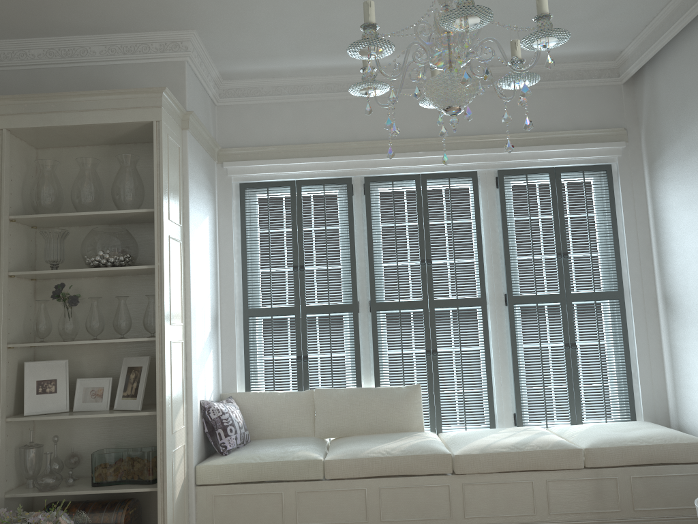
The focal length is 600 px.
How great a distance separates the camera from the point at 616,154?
15.2ft

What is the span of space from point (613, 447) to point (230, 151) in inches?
132

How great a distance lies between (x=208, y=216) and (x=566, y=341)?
9.06ft

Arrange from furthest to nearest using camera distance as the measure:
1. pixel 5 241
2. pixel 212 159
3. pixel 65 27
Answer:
1. pixel 212 159
2. pixel 65 27
3. pixel 5 241

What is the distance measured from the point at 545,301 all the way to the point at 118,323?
2968 millimetres

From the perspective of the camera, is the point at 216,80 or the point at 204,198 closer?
the point at 204,198

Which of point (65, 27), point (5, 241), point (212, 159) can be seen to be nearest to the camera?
point (5, 241)

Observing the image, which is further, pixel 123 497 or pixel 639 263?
pixel 639 263

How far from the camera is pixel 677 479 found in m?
3.62

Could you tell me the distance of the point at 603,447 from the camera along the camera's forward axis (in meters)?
3.64

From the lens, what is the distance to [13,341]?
11.5 feet

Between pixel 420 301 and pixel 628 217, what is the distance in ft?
5.58

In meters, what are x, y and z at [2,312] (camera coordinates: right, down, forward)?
(-1.93, 0.28, 3.37)

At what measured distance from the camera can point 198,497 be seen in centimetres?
366

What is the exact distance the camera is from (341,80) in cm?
469

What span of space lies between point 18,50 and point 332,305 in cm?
271

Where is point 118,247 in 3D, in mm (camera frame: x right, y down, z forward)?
(-1329, -85, 3493)

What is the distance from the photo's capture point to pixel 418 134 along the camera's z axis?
15.3ft

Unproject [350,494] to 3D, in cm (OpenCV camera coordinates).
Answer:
(1, 140, 364)

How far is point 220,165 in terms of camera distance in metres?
4.67

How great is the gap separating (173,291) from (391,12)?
2.18 metres

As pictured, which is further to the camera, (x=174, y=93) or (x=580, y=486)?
(x=174, y=93)

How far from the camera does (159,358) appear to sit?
3335mm
